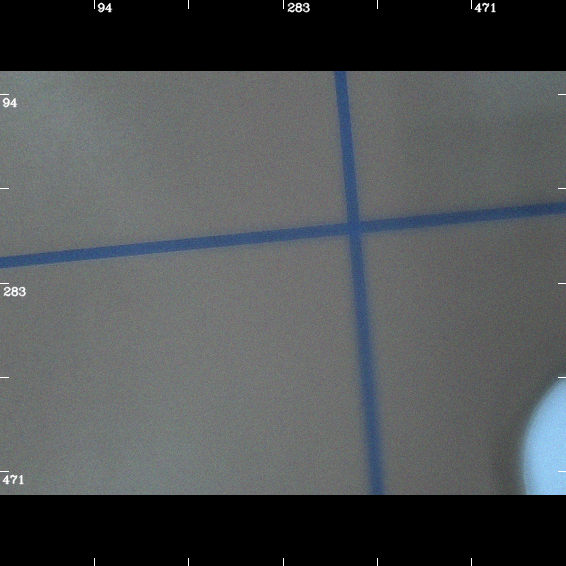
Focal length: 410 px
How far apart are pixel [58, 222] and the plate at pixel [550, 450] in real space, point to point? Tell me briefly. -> About 0.457 metres, straight-line.
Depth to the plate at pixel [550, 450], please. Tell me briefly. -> It's about 0.340 metres away.
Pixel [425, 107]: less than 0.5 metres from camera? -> Yep.
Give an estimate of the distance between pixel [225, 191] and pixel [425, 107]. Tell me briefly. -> Around 0.183 metres.
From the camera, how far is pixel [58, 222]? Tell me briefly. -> 0.350 metres or so.
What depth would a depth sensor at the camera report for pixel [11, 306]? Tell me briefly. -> 0.352 metres or so.
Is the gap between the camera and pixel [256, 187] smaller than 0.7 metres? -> Yep.
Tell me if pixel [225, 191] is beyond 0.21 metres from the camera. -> Yep.
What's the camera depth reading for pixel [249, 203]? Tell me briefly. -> Pixel [249, 203] sits about 0.348 metres away.
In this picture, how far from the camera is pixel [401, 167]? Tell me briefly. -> I'd say 0.346 metres.
